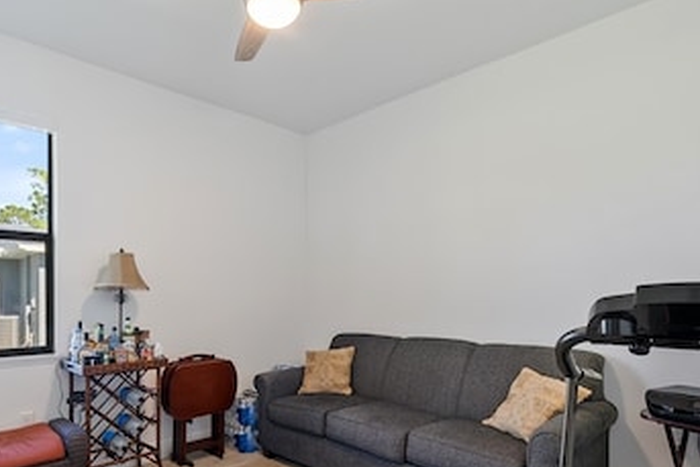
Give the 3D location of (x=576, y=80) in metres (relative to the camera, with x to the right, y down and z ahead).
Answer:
(1.35, -0.91, 3.39)

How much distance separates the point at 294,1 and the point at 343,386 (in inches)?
104

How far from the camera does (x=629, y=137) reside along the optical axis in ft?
10.4

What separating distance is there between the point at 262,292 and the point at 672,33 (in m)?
3.26

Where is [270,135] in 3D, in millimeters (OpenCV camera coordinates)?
(-808, -901, 4644)

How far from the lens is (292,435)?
10.7ft

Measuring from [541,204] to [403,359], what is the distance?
1412 millimetres

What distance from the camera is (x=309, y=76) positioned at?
3.73 metres

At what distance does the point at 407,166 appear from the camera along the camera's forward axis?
13.6ft

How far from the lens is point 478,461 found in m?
2.39

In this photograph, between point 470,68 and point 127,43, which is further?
point 470,68

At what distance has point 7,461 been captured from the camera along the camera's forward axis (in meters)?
2.04

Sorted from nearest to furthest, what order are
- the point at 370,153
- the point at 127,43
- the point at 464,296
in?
the point at 127,43 < the point at 464,296 < the point at 370,153

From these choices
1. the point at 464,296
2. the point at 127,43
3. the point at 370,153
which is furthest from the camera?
the point at 370,153

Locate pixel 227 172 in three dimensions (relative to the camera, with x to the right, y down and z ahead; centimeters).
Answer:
(-112, -52, 419)

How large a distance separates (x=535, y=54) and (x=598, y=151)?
0.81 m

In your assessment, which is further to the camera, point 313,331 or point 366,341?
point 313,331

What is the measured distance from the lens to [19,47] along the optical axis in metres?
2.96

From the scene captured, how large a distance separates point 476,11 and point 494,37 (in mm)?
366

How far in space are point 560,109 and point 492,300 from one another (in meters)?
1.30

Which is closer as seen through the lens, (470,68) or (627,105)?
(627,105)

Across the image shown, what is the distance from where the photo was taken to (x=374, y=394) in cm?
357

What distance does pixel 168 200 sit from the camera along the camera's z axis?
3677 mm
